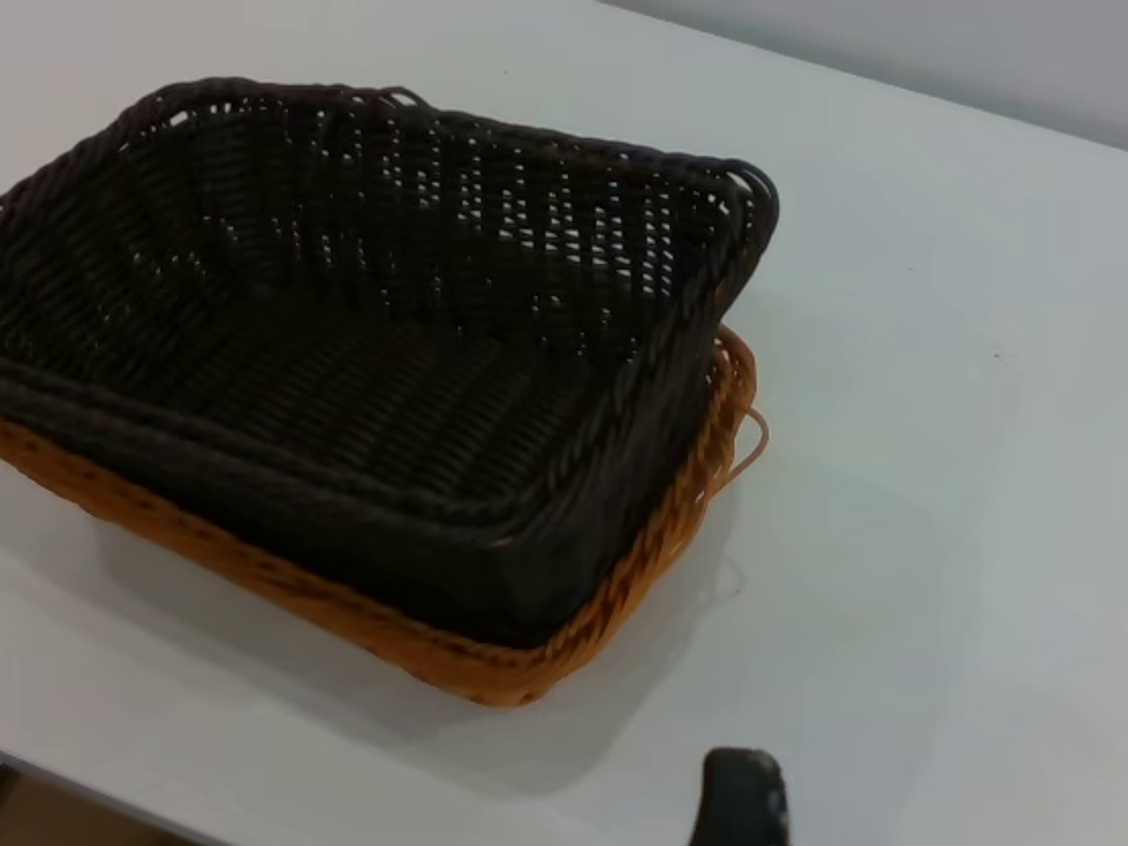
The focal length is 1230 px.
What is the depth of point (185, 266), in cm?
57.7
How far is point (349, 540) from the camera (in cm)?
39.9
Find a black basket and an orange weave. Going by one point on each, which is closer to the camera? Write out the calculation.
Black basket: at (392, 333), depth ≈ 58.5 cm
Orange weave: at (477, 670), depth ≈ 41.6 cm
Depths: 41.6 < 58.5
Closer to the camera: orange weave
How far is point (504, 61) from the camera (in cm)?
71.9
